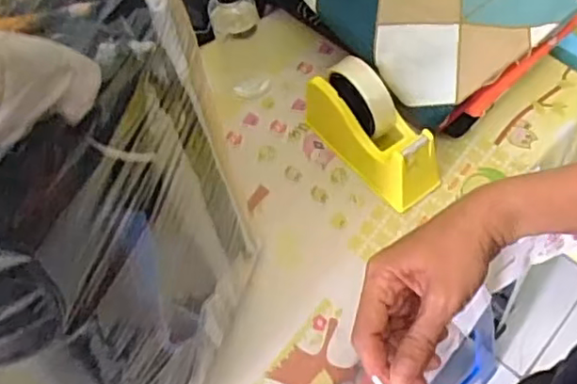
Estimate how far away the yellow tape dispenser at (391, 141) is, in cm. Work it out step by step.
Endpoints: (316, 76), (428, 195)
Physical span ≈ 16.7 cm
Apparent span = √((428 - 316)² + (195 - 76)²) = 163 px
Focal length ≈ 630 px
Depth = focal length × physical span / apparent span = 630 × 16.7 / 163 = 64.5 cm
